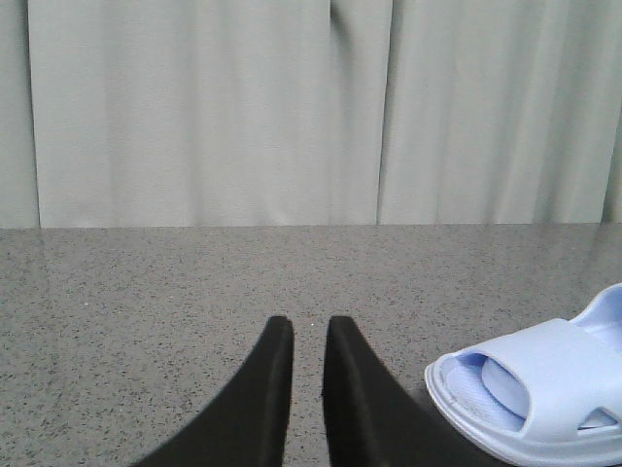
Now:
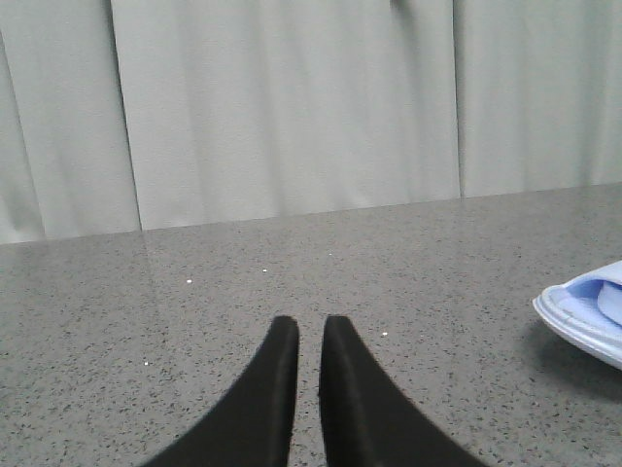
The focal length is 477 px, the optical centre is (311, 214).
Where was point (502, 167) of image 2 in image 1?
[418, 199]
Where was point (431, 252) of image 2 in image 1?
[341, 288]
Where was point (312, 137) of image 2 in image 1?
[238, 149]
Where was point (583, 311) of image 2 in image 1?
[468, 385]
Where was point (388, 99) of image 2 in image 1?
[318, 122]
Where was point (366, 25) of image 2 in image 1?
[304, 45]
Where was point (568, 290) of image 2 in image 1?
[457, 359]
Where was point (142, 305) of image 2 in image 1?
[30, 331]
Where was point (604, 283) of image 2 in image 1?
[489, 359]
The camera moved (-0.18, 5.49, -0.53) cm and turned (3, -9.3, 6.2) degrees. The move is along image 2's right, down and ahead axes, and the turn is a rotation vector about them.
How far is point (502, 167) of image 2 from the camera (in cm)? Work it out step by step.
Same point in image 1: (418, 199)
Lens distortion: small
Corrected for the turn = (418, 199) rotated by (-3, 9.3, -6.2) degrees = (502, 207)
Shift in y = 207 - 167 = 40 px
Pixels from centre = 207 - 214 = -7 px
Depth = (focal length * move down - pixels from centre * move ahead) / shift = (477 * 5.49 - (-7) * (-0.53)) / 40 = (2618.73 - 3.71) / 40 = 2615.02 / 40 = 65.4 cm
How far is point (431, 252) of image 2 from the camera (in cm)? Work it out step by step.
Same point in image 1: (341, 288)
Lens distortion: small
Corrected for the turn = (341, 288) rotated by (-3, 9.3, -6.2) degrees = (430, 308)
Shift in y = 308 - 252 = 56 px
Pixels from centre = 308 - 214 = 94 px
Depth = (focal length * move down - pixels from centre * move ahead) / shift = (477 * 5.49 - 94 * (-0.53)) / 56 = (2618.73 - (-49.82)) / 56 = 2668.55 / 56 = 47.7 cm
